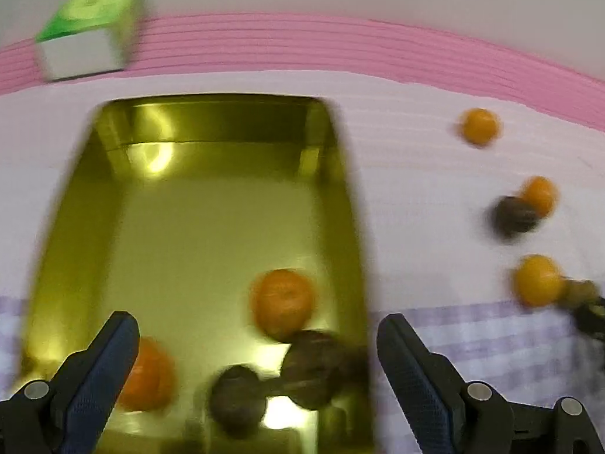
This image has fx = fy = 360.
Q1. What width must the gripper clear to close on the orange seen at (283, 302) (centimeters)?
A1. approx. 3.6 centimeters

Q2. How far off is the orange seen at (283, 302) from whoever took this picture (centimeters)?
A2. approx. 18.7 centimeters

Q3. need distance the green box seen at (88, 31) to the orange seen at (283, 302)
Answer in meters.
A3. approx. 0.323 meters

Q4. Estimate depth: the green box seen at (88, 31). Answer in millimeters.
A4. approx. 305 millimeters

